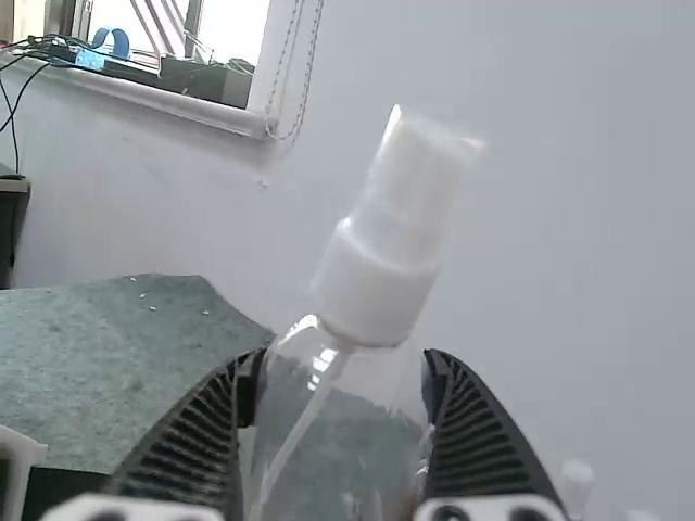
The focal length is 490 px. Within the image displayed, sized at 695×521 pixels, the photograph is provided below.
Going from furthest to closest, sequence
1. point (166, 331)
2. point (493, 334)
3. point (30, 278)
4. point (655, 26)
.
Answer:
point (30, 278), point (166, 331), point (493, 334), point (655, 26)

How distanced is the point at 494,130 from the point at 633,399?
0.911ft

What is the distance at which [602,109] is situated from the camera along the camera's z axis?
42.9 centimetres

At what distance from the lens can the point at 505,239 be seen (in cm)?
48.5

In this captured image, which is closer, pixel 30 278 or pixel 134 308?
pixel 134 308

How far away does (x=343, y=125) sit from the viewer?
0.594 metres

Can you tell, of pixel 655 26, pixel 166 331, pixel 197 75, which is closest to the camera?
pixel 655 26

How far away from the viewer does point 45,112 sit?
1.023m

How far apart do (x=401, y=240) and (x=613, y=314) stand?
0.415m

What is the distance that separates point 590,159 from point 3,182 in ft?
3.768

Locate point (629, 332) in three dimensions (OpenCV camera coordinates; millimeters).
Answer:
(235, 62, 428)

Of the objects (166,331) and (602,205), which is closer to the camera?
(602,205)

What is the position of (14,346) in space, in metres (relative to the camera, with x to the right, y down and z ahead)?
(-0.345, 0.086, 0.491)

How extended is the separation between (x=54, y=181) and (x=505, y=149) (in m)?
0.938

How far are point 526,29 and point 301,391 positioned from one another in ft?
1.550

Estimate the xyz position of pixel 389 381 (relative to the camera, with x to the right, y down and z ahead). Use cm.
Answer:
(0.6, 2.4, 10.0)

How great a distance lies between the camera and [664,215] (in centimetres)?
40.8

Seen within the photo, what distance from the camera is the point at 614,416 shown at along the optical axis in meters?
0.438

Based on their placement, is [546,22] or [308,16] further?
[308,16]

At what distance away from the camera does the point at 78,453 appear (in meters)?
0.380

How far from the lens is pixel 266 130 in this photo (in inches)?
25.85

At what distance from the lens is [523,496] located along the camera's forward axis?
78 mm

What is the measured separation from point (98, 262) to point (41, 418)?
58.8cm
